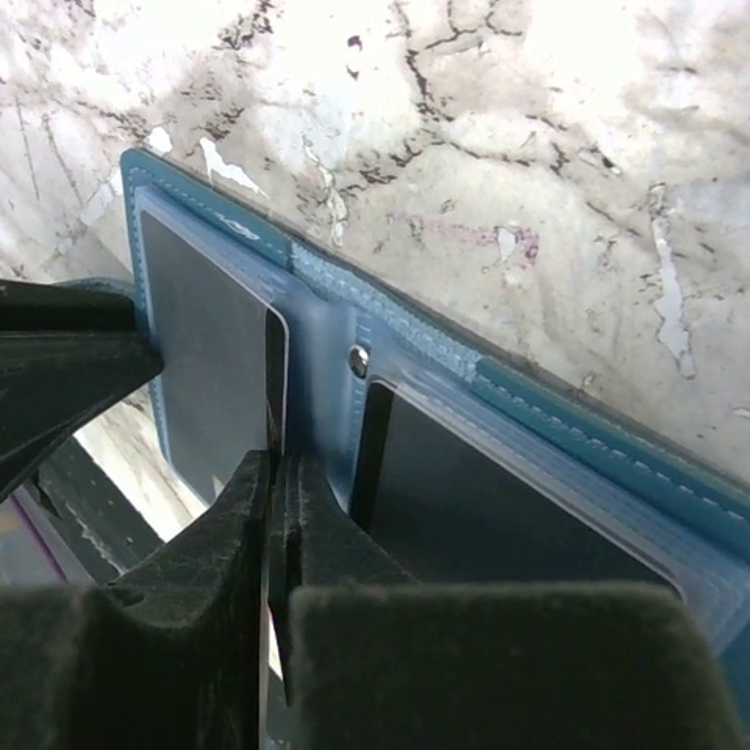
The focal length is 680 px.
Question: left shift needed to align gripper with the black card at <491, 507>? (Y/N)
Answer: N

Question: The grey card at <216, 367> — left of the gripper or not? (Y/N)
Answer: Y

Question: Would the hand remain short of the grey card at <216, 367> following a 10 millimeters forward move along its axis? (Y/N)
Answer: Y

